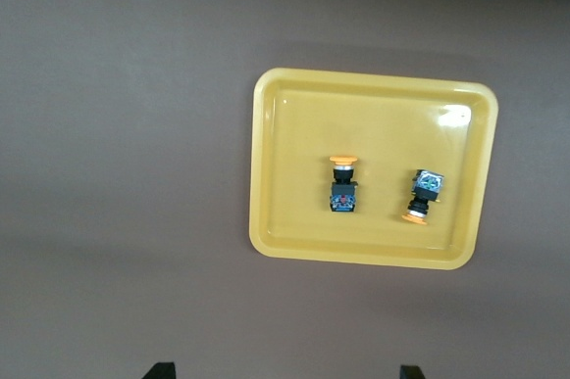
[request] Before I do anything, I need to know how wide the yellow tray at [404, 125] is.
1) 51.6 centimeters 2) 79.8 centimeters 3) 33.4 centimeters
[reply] 3
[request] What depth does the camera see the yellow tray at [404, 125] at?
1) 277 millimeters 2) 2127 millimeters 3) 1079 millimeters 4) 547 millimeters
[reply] 4
